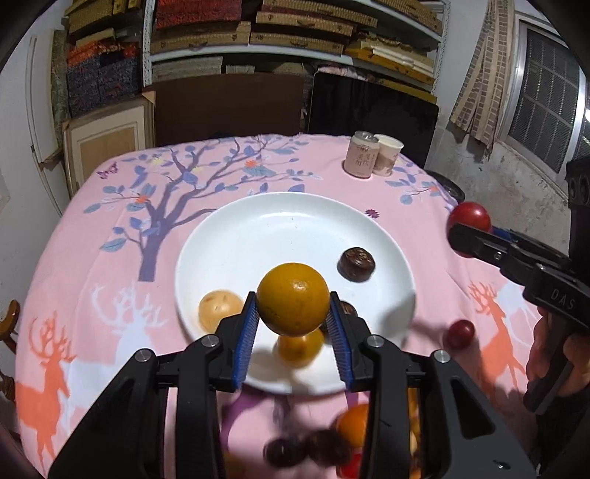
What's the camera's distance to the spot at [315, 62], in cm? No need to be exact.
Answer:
104 cm from the camera.
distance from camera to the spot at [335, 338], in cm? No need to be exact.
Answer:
Roughly 9 cm from the viewpoint.
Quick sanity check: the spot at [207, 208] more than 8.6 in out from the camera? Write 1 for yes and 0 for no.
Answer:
1
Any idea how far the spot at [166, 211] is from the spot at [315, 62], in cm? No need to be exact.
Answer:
They're about 131 cm apart.
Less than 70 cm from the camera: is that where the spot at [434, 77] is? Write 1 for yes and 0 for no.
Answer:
0
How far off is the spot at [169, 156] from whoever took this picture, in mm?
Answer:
I'd estimate 438 mm.
